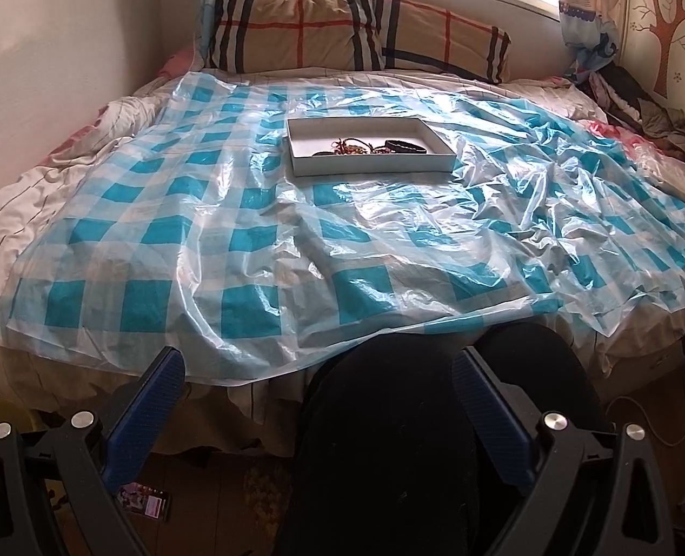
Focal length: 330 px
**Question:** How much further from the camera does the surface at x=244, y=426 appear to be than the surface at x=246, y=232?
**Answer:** Around 6.1 centimetres

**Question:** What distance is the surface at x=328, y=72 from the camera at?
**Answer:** Around 100.5 centimetres

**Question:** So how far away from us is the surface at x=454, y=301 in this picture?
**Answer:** Around 30.2 centimetres

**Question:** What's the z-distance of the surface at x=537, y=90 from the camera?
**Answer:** Around 104.9 centimetres

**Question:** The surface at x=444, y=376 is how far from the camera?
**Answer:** Around 24.2 centimetres

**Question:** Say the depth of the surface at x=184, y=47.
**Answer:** Around 94.6 centimetres

